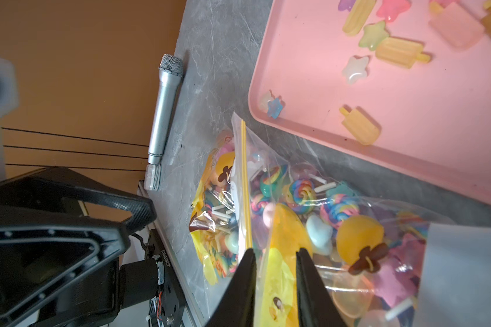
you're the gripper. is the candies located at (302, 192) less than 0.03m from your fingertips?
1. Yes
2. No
2.
